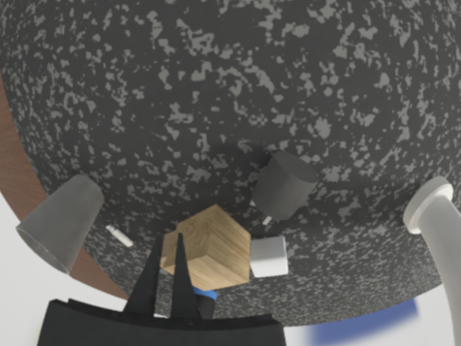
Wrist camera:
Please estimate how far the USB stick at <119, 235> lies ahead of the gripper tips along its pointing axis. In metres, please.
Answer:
about 0.078 m
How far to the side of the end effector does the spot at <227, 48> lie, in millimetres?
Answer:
40 mm right
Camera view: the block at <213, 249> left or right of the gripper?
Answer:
right
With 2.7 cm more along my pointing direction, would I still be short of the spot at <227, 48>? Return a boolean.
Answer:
true
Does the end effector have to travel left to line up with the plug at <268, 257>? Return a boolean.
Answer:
false
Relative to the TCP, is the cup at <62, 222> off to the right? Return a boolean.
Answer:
false
